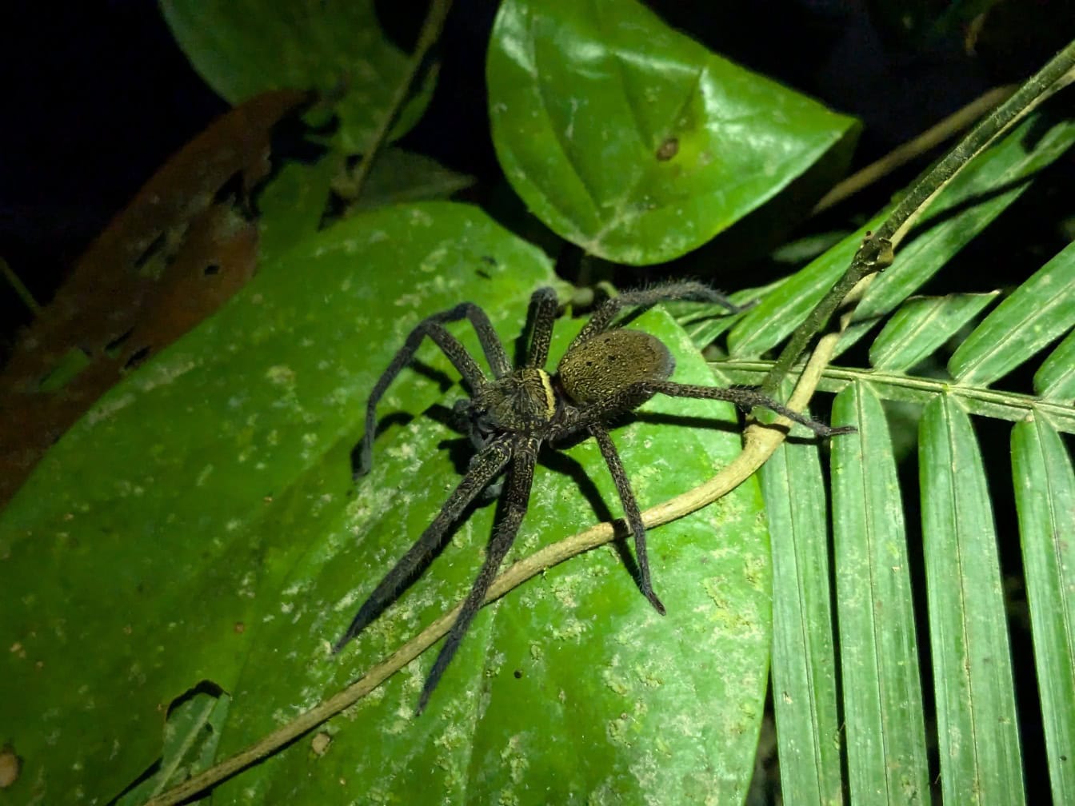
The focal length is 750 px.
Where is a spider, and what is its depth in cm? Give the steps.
Position in the image: (534, 424)
Edges: (337, 643), (702, 286)
Size in the image = √((702 − 337)² + (643 − 286)²) = 511 px
Real size ≈ 11.0 cm
Distance = focal length × real size ÷ size in the image = 750 × 11.0 ÷ 511 = 16.1 cm
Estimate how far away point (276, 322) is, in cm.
16.6
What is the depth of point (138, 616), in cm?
14.7
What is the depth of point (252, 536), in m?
0.15
